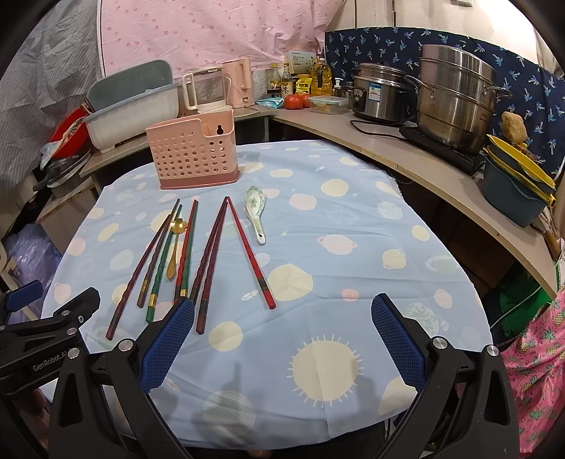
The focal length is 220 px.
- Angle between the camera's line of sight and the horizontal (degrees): 40 degrees
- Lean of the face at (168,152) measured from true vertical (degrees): 0 degrees
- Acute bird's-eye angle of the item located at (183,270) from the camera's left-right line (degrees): 78 degrees
